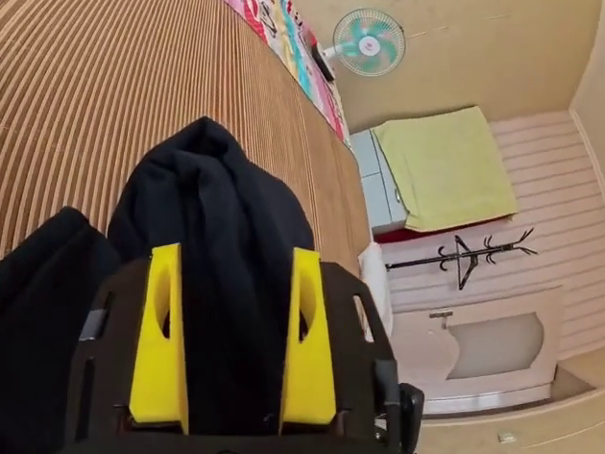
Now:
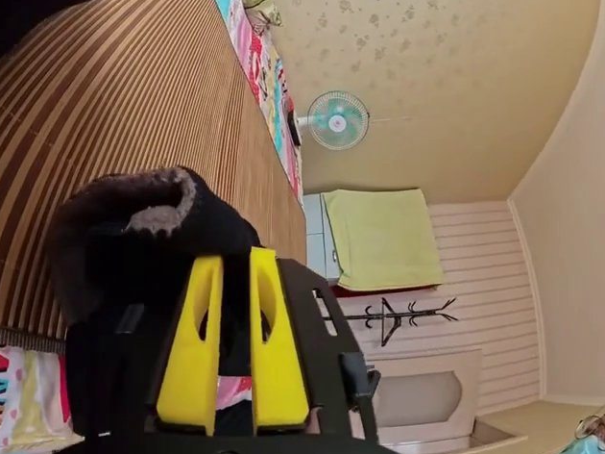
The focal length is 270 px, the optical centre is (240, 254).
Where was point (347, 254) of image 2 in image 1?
[410, 191]
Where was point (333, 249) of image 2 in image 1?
[395, 188]
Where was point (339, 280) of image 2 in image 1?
[406, 222]
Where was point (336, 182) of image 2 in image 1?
[384, 112]
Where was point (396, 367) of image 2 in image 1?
[476, 312]
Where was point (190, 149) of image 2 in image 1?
[155, 126]
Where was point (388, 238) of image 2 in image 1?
[452, 166]
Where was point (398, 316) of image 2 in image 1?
[474, 255]
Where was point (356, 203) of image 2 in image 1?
[411, 132]
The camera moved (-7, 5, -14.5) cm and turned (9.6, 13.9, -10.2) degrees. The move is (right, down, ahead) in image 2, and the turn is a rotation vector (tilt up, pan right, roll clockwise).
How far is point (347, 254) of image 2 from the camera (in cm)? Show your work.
Same point in image 1: (410, 191)
Lens distortion: too large to triangulate
Depth by eye ≈ 253.6 cm
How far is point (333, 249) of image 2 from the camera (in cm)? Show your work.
Same point in image 1: (395, 188)
Lens distortion: too large to triangulate
Depth by eye ≈ 255.9 cm
